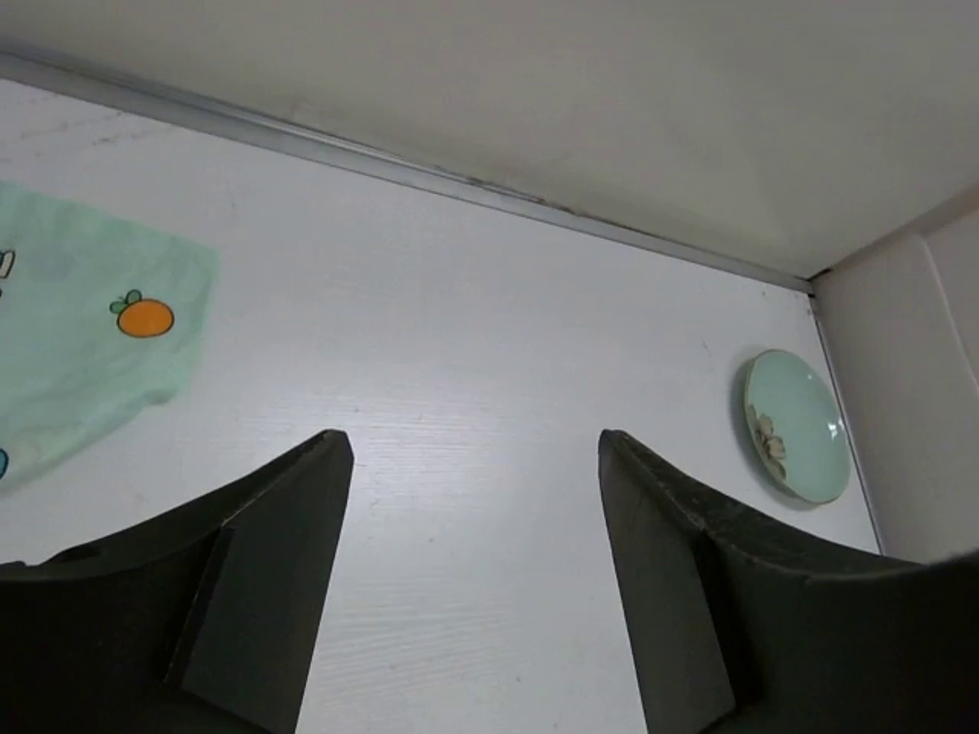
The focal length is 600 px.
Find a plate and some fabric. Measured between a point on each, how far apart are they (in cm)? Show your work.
Plate: at (793, 416), depth ≈ 77.1 cm
Fabric: at (103, 294), depth ≈ 40.7 cm
Offset across the image ≈ 66.5 cm
Depth offset = 77.1 - 40.7 = 36.4 cm
Distance = sqrt(offset across the image^2 + depth offset^2) = sqrt(66.5^2 + 36.4^2) = 75.8 cm
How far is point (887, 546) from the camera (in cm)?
81.9
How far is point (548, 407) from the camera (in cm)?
57.0
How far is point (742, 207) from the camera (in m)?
0.733
